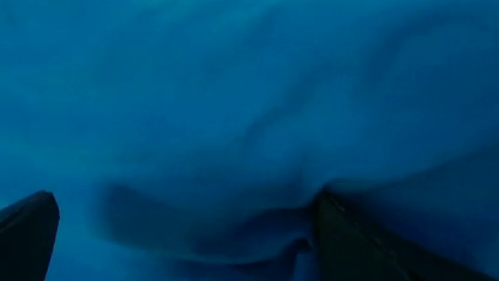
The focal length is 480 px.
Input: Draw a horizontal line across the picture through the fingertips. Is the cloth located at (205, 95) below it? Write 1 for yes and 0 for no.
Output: 0.
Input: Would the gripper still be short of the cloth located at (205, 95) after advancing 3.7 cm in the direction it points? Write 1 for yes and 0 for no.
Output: 0
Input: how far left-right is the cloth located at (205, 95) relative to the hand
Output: Maybe 0.6 cm to the right.
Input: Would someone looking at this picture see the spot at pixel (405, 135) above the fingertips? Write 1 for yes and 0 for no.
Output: 1.
